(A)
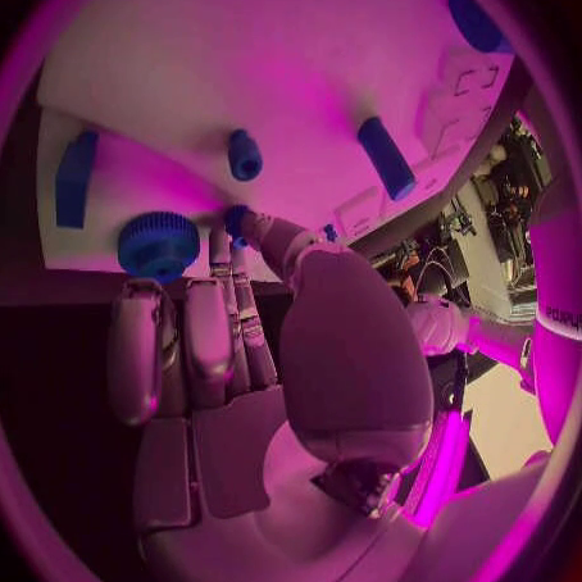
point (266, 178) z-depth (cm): 9.7
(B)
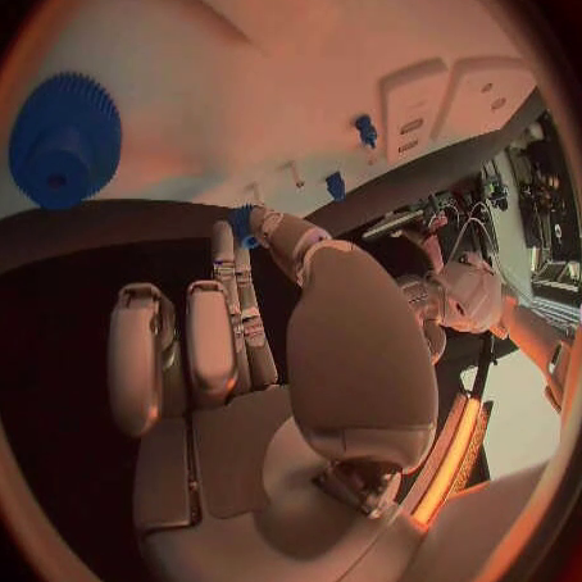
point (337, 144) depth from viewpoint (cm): 13.3
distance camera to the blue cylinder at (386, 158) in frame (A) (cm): 7.2
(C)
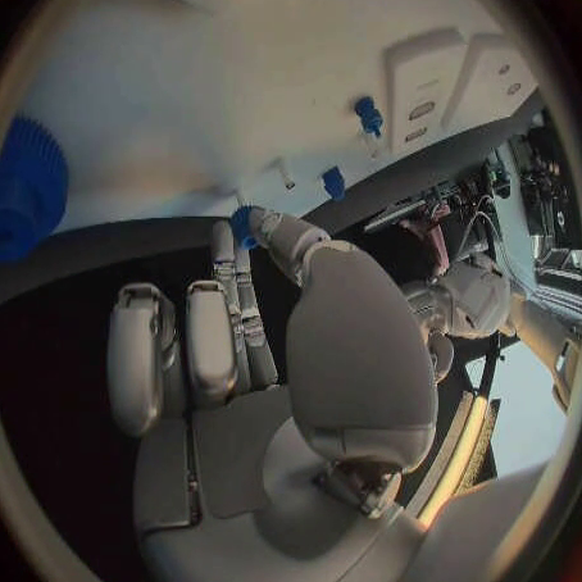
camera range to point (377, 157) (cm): 15.9
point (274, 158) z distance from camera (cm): 11.2
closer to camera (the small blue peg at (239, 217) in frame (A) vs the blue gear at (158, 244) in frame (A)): blue gear
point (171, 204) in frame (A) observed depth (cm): 8.1
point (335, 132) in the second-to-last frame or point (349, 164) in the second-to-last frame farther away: point (349, 164) in the second-to-last frame
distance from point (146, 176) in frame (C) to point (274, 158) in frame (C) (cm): 8.6
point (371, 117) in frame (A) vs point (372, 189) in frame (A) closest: point (371, 117) in frame (A)
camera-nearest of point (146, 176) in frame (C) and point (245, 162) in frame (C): point (146, 176) in frame (C)
